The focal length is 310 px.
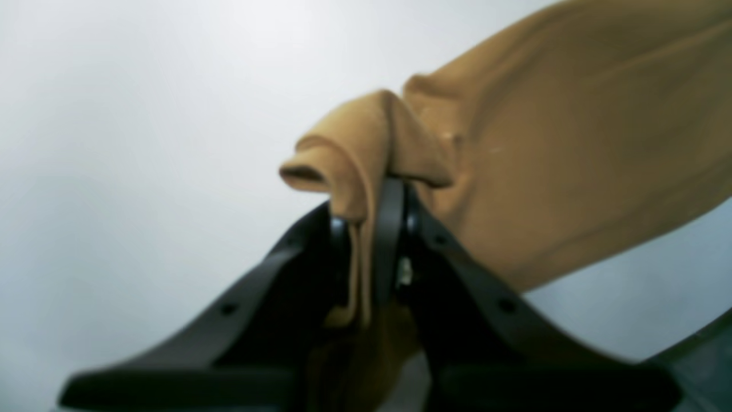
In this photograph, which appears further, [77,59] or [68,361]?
[68,361]

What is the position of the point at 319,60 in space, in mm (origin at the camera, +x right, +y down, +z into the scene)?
(-21, -60, 126)

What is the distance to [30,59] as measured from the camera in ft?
0.394

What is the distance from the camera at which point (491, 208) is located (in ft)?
0.536

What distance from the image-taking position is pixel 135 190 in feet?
0.461

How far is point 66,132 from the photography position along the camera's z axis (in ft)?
0.428

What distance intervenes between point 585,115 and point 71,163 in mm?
241

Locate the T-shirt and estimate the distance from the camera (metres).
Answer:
[571,143], 0.157 metres

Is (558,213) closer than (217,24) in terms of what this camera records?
No

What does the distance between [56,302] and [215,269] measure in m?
0.089

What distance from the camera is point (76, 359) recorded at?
174 mm

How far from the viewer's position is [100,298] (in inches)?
6.32

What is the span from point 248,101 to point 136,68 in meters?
0.045

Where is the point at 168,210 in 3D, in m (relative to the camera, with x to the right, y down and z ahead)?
(-0.095, 0.000, 0.144)

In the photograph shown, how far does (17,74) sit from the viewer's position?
0.398 feet

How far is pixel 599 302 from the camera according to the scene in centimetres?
19.4

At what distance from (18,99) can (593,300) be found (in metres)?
0.310
